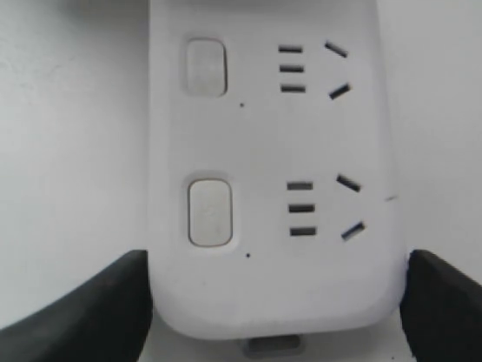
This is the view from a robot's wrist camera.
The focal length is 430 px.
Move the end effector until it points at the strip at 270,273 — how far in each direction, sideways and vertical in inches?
left 0.1 inches, up 0.5 inches
